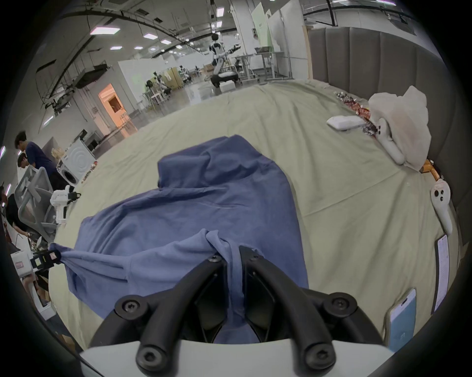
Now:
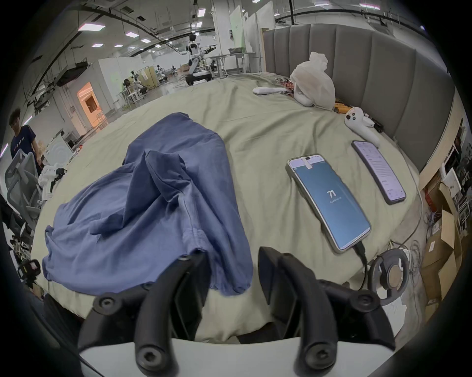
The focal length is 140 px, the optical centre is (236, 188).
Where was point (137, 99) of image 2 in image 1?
[161, 100]
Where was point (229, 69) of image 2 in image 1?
[255, 69]
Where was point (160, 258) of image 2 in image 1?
out of view
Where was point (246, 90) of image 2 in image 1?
[313, 116]
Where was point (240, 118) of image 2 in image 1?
[340, 205]
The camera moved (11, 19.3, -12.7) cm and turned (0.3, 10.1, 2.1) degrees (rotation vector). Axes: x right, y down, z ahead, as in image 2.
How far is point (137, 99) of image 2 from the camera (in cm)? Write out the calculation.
Same point in image 1: (161, 100)
Lens distortion: too large to triangulate
Estimated depth ≈ 362.1 cm
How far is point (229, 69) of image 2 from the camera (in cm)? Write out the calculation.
Same point in image 1: (255, 69)
Lens distortion: too large to triangulate
Estimated depth ≈ 365.7 cm
